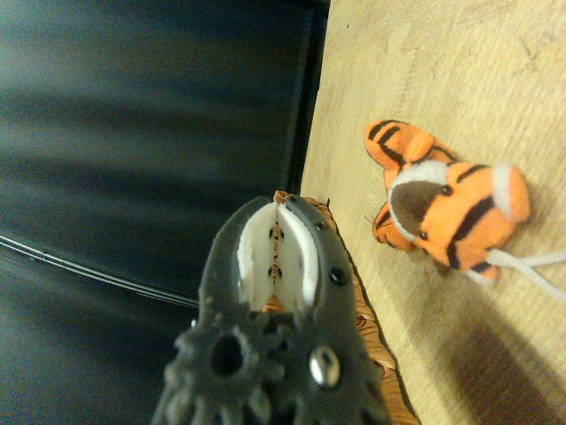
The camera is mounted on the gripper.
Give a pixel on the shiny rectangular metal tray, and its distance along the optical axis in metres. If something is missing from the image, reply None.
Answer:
None
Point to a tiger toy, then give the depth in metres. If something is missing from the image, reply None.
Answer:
<447, 212>, 0.08 meters
